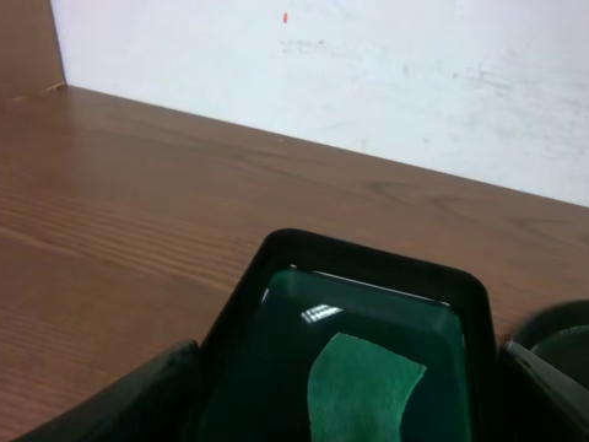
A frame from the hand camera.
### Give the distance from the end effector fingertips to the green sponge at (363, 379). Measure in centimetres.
Distance is 16.6 centimetres.

